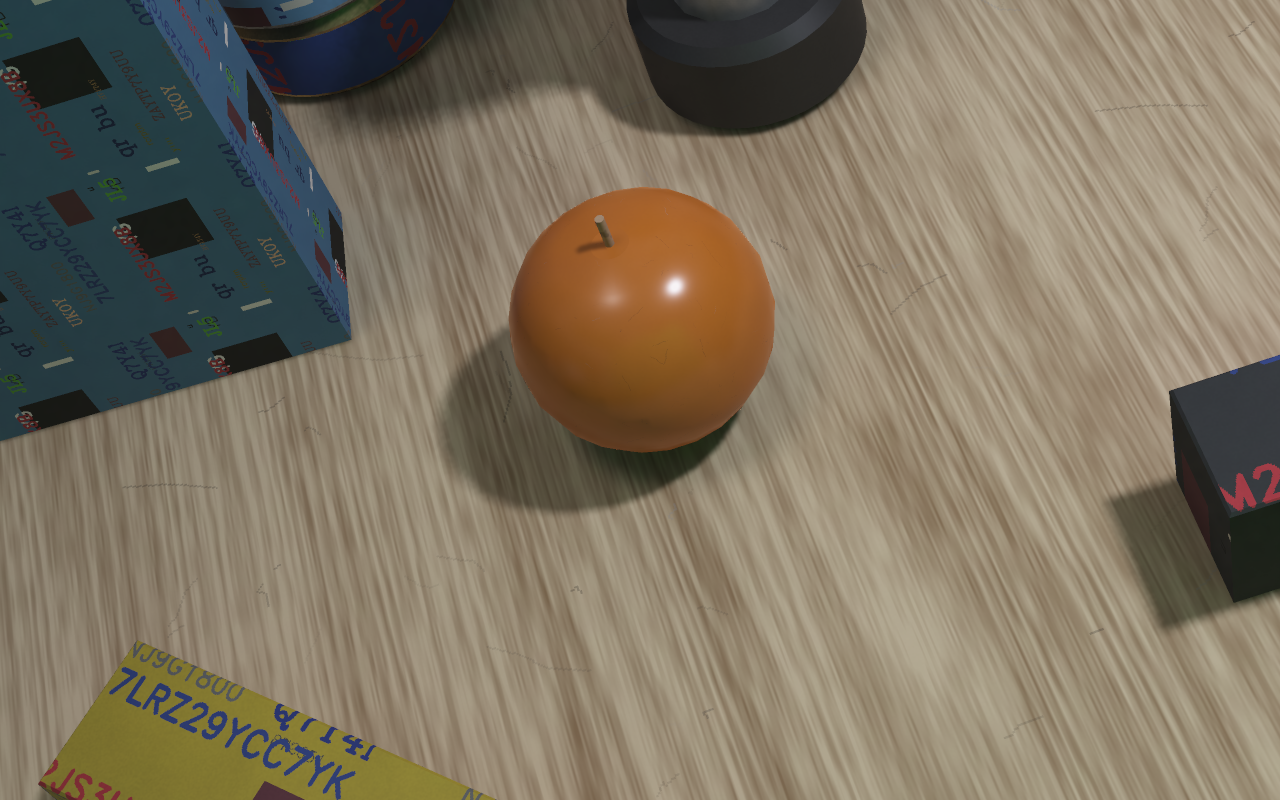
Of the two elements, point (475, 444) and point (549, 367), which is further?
point (475, 444)

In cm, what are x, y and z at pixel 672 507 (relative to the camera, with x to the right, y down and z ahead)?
(0.9, 2.9, 55.4)

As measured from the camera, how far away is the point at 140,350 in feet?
1.992

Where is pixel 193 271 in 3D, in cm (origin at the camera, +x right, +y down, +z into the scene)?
(-12.7, -3.7, 58.4)

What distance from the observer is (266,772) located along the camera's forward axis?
492 mm

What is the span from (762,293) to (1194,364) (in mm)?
115

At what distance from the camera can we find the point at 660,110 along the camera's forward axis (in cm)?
64.0

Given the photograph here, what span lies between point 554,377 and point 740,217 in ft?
0.347

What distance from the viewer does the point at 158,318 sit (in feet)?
1.959

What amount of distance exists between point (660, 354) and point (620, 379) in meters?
0.012

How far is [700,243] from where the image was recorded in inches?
20.67

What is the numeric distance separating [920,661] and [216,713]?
0.175 m

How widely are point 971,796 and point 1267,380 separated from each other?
12.1 centimetres

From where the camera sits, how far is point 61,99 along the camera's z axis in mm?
526

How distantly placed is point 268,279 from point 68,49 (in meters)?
0.101

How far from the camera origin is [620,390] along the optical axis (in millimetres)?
521

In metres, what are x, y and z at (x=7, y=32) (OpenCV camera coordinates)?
(-0.157, -0.091, 0.506)

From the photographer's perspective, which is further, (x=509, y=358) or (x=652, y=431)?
(x=509, y=358)

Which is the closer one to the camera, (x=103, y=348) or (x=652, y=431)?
(x=652, y=431)

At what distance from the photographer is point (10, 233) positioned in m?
0.561

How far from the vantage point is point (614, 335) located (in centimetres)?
51.7
